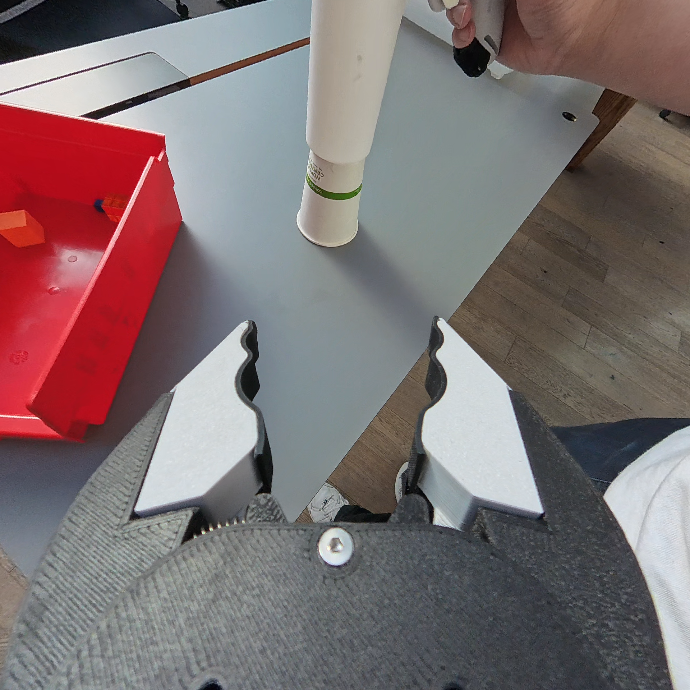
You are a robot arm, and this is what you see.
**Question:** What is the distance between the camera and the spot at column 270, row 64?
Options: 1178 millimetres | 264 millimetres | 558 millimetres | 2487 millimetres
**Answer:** 558 millimetres

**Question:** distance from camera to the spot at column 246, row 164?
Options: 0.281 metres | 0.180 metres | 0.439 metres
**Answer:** 0.439 metres

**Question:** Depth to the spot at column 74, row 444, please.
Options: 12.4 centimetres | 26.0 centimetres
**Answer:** 26.0 centimetres

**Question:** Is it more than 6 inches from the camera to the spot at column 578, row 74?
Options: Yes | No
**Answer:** Yes

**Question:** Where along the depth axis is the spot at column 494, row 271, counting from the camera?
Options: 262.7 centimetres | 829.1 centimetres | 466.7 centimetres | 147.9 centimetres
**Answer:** 147.9 centimetres

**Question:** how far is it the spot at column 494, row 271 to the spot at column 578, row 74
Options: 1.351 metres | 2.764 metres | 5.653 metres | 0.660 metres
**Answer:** 1.351 metres

